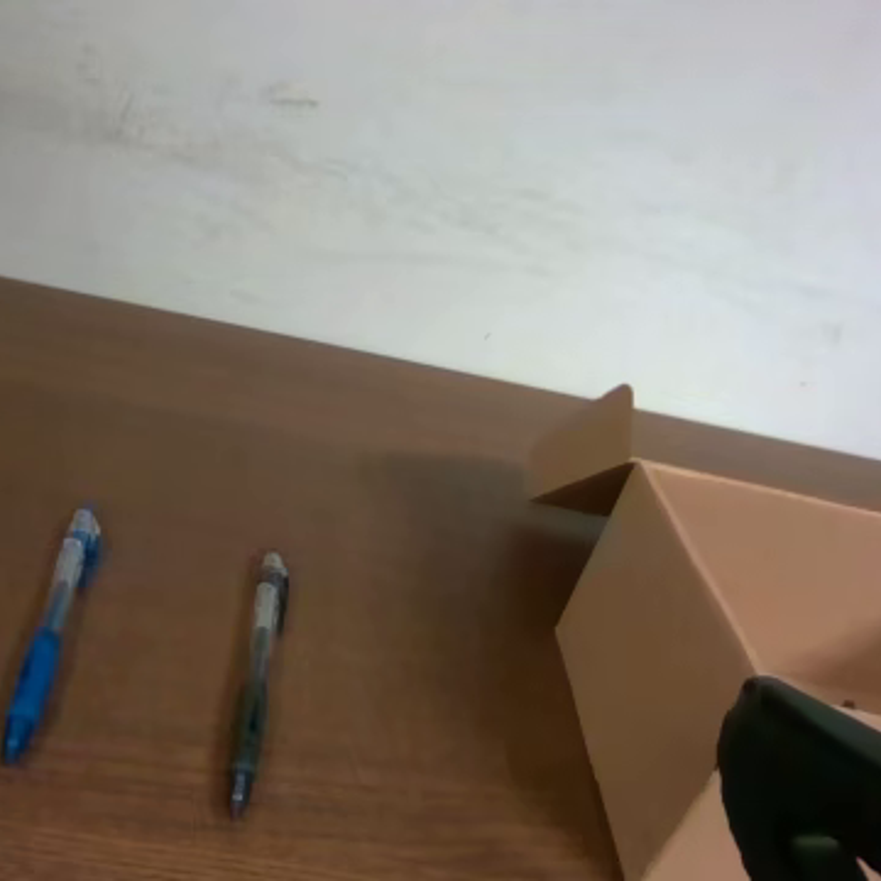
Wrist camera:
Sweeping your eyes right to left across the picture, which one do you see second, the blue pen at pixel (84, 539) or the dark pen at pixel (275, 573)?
the blue pen
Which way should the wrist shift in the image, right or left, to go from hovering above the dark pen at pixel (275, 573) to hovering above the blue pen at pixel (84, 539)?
left
